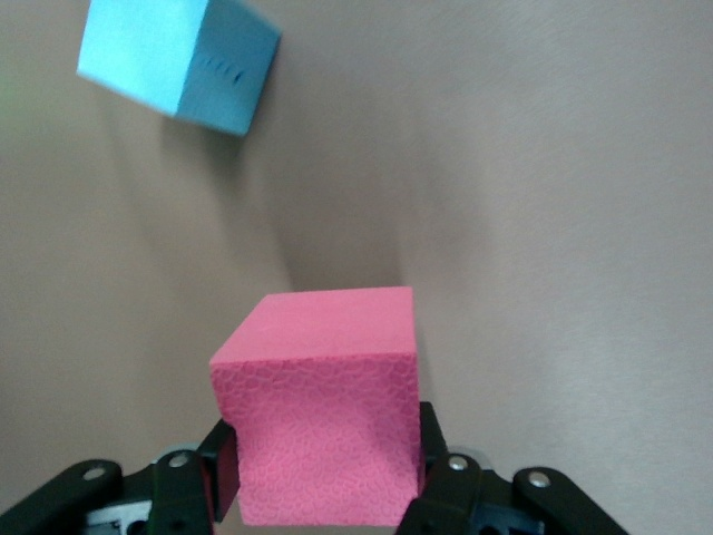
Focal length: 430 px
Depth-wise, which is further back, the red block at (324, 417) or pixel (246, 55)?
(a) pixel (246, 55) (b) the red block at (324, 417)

a

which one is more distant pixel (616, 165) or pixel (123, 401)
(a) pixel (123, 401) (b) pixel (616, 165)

a

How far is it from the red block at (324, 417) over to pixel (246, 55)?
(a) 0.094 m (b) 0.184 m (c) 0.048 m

b

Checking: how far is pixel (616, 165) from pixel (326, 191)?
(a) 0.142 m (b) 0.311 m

a

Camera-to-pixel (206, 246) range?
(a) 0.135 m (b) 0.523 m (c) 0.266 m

c

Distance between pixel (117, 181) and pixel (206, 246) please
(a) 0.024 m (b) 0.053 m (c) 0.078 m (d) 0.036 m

c

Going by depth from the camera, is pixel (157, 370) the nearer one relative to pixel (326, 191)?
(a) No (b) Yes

a

